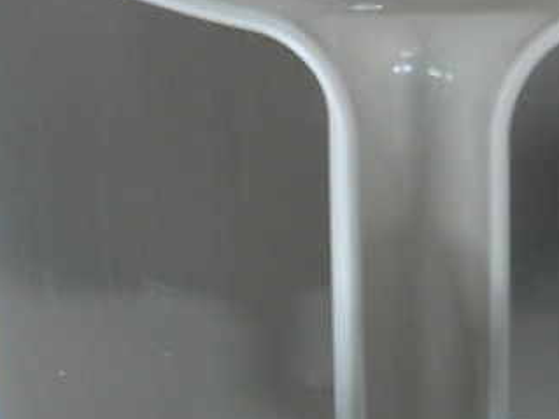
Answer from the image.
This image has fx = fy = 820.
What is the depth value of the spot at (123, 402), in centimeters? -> 22.3 centimeters
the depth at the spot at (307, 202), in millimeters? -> 209 millimeters
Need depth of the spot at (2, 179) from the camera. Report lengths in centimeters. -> 21.0 centimeters
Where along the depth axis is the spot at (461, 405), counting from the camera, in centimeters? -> 14.6 centimeters
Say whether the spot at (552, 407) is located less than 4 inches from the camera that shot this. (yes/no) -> no
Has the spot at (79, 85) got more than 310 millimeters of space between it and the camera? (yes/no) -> no
